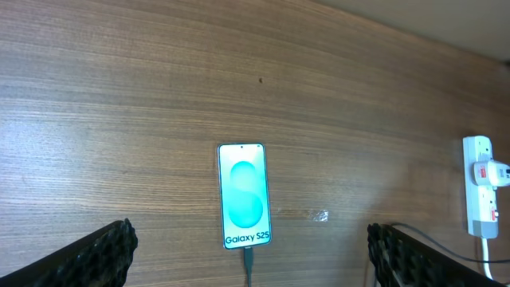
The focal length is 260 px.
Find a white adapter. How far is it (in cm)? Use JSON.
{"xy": [482, 168], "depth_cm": 50.3}
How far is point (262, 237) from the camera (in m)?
0.368
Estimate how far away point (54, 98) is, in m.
0.316
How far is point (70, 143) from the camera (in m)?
0.315
